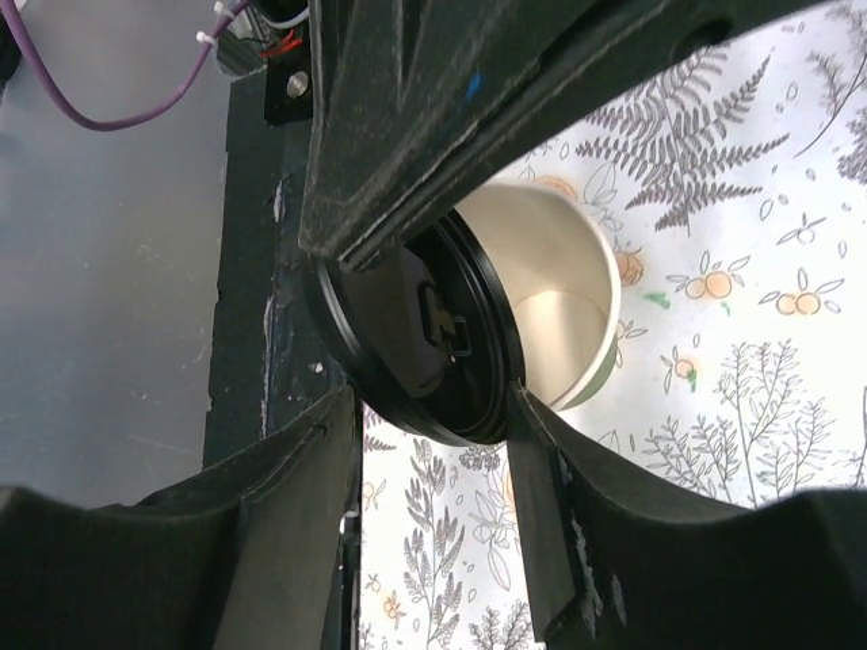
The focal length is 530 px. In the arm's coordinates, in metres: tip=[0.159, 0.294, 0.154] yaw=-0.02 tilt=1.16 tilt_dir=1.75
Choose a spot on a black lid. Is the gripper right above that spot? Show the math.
Black lid: pixel (420, 328)
Where the gripper would land: (429, 399)
Offset right in the image ≈ -0.001 m
Offset up in the image ≈ 0.019 m
Image right, in the arm's axes = (cos(yaw), sin(yaw)) = (cos(-0.02), sin(-0.02)) = (1.000, -0.020)
Image up, in the arm's axes = (-sin(yaw), cos(yaw)) = (0.020, 1.000)
Move = offset right * image right + offset up * image up = -0.001 * (1.000, -0.020) + 0.019 * (0.020, 1.000) = (-0.001, 0.019) m
Target = tip + move = (0.159, 0.294) + (-0.001, 0.019) = (0.158, 0.313) m
Distance to move = sqrt((-0.001)^2 + 0.019^2) = 0.019 m
Lined up (within 0.02 m)? 0.019 < 0.02, so yes
